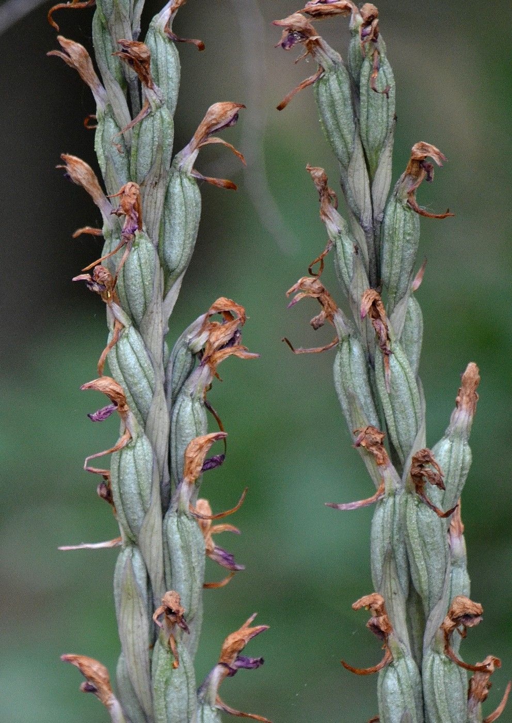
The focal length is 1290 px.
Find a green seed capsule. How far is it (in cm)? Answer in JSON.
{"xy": [134, 623], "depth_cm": 14.5}
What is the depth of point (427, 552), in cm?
14.3
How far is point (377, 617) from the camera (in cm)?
14.4
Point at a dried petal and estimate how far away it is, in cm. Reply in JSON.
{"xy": [81, 66], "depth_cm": 15.8}
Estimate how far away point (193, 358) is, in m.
0.154
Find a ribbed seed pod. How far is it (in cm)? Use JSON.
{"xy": [186, 569], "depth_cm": 14.6}
